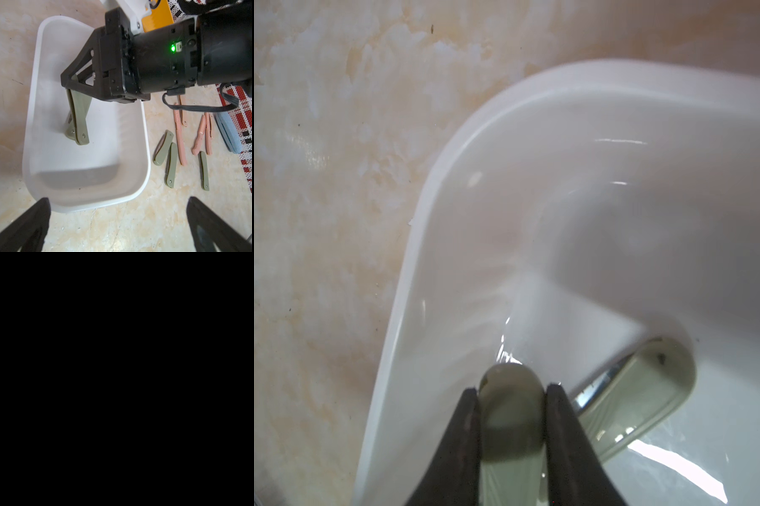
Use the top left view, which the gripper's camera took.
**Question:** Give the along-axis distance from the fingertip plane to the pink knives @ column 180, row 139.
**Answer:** 25.4 cm

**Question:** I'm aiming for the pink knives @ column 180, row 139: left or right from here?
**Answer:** Right

